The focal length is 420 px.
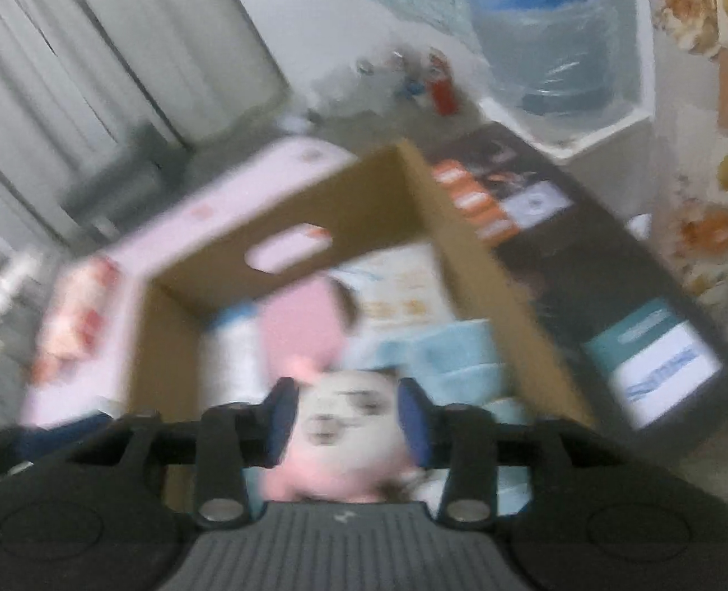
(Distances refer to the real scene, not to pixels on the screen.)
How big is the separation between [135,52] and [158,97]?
31.5cm

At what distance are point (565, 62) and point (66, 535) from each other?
0.70 metres

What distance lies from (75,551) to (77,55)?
263.1 centimetres

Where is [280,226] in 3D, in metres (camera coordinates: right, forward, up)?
(-0.078, 0.382, 0.064)

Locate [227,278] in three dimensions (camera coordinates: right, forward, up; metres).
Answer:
(-0.139, 0.409, 0.018)

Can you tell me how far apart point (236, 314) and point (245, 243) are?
87 millimetres

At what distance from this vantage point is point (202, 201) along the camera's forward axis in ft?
2.27

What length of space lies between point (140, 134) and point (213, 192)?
56.52 inches

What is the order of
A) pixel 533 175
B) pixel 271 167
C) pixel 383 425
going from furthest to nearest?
pixel 271 167 > pixel 533 175 > pixel 383 425

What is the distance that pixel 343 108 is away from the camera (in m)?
1.73

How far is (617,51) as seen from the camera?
50.0cm

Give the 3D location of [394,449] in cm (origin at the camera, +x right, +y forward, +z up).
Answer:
(2.0, 25.0, -9.7)

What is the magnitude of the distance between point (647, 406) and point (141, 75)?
253.6 cm

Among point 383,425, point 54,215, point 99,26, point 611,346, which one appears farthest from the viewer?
point 54,215

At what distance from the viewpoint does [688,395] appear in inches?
10.74

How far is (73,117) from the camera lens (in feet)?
6.19

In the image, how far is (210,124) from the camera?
2.18 metres

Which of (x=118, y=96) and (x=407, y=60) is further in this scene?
(x=118, y=96)

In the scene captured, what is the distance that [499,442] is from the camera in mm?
82

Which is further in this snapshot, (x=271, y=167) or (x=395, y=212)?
(x=271, y=167)

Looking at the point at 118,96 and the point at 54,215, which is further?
the point at 54,215

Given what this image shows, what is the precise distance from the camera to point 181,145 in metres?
2.20

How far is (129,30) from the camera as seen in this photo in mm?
1652
